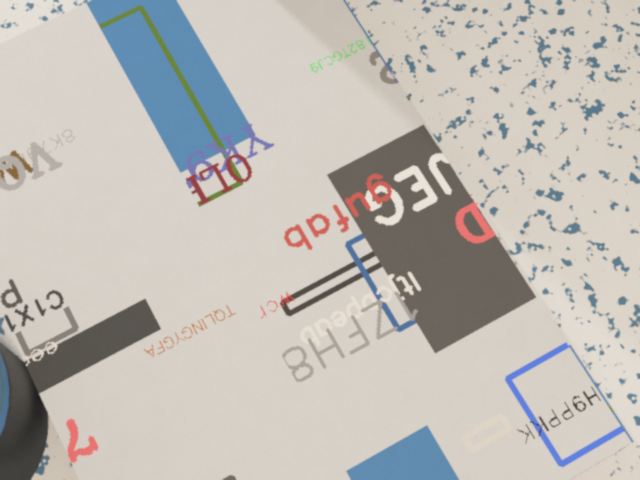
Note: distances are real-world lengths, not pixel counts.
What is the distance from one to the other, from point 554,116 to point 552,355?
90 millimetres

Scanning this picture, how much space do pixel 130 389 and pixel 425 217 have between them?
106 millimetres

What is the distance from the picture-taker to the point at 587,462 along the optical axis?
319 mm

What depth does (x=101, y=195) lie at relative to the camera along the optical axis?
13.83 inches

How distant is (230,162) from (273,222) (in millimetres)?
25

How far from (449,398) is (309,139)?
9.6cm

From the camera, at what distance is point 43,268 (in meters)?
0.343

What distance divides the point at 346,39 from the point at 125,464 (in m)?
0.157

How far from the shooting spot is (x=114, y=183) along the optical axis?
353 millimetres

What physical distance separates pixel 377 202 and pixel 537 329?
0.064 meters

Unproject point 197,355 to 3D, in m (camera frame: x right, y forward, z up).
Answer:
(-0.037, 0.332, -0.035)

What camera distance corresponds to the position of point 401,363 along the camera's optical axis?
33.0cm

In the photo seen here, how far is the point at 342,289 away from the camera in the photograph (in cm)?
33.8

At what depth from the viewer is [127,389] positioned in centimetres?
32.9

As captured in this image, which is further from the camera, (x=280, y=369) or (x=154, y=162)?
(x=154, y=162)

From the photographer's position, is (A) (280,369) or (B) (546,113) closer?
(A) (280,369)

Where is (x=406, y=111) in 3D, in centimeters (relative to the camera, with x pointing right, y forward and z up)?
(2.9, 35.9, 4.2)

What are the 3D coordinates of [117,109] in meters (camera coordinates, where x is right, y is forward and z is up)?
(-0.067, 0.362, 0.043)

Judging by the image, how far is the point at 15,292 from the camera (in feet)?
1.118

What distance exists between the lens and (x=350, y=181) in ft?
1.151

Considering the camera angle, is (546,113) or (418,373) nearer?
(418,373)
